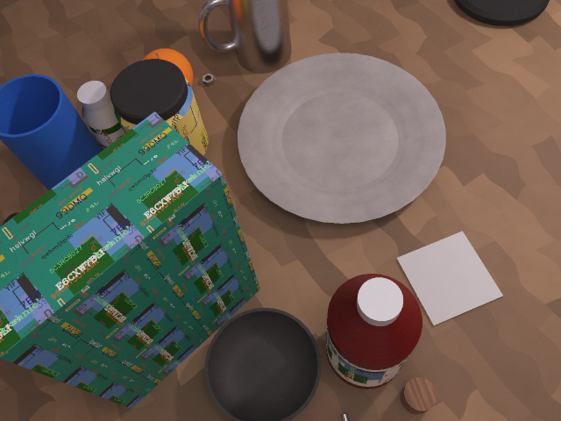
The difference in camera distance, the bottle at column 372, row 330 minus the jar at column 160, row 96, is -141 mm.
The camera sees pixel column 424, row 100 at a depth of 586 mm.
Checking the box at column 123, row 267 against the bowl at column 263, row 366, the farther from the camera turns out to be the bowl.
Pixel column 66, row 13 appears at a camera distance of 717 mm.
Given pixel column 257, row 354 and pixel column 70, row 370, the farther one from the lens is pixel column 257, row 354.
